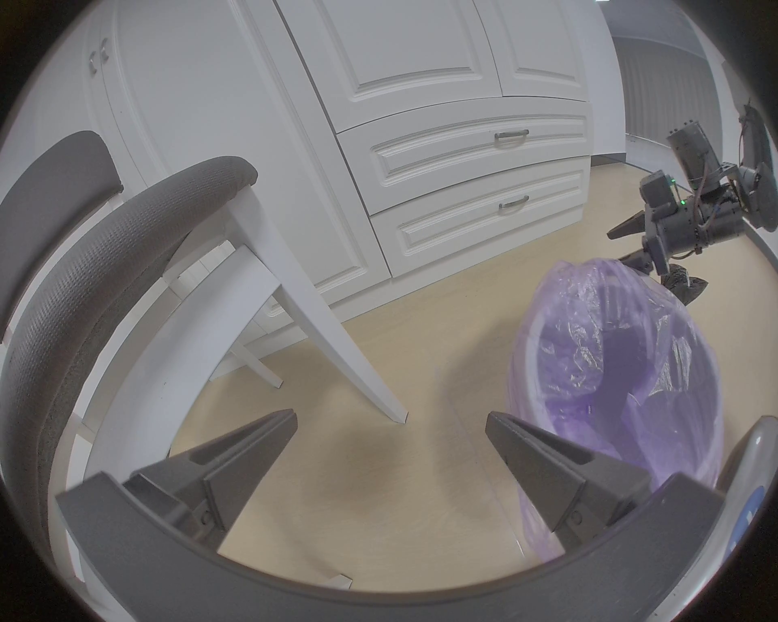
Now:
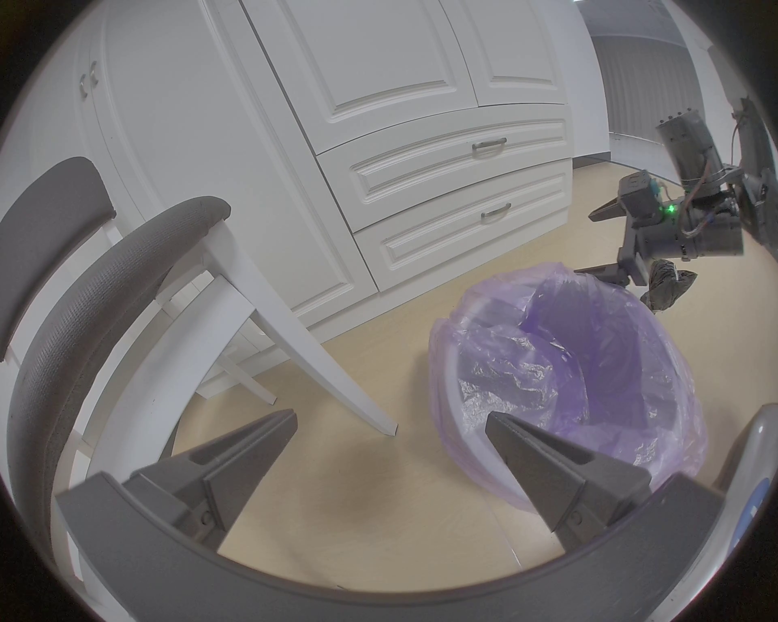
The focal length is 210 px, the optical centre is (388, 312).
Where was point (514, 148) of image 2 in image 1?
[535, 140]
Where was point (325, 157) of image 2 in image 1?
[345, 136]
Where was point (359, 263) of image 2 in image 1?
[374, 247]
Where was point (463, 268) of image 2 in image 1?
[477, 258]
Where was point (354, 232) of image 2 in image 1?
[371, 215]
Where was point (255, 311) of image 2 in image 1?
[280, 286]
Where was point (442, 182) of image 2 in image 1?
[462, 169]
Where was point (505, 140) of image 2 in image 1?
[527, 132]
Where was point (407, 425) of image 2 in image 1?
[417, 413]
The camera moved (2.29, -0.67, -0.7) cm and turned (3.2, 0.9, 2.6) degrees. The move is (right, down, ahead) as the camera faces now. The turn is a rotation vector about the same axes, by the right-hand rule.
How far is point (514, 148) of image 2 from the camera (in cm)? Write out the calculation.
Match in image 1: (535, 140)
Lens distortion: too large to triangulate
Depth by eye ~ 41.9 cm
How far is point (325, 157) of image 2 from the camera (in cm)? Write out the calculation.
Match in image 1: (345, 136)
Lens distortion: too large to triangulate
Depth by eye ~ 34.6 cm
